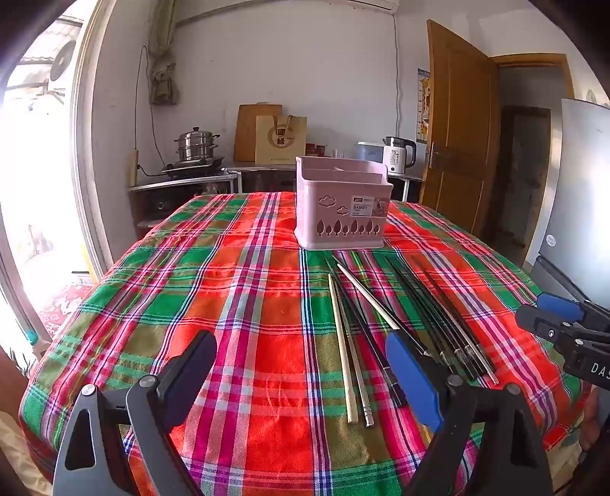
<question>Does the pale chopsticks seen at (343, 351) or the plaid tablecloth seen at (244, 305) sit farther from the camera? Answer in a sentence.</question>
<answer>The plaid tablecloth sits farther back.</answer>
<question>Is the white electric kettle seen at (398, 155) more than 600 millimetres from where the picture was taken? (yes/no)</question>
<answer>yes</answer>
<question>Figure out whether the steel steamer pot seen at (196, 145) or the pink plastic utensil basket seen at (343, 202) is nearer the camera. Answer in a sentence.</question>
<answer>The pink plastic utensil basket is closest.</answer>
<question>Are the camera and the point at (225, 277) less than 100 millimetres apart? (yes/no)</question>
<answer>no</answer>
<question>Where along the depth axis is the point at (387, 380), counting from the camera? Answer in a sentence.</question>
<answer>That's 168 millimetres.</answer>
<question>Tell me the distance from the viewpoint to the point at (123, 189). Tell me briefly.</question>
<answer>Close to 1053 millimetres.</answer>
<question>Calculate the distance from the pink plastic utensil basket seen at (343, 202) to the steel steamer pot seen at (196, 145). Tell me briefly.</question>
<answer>Estimated: 1279 millimetres.</answer>
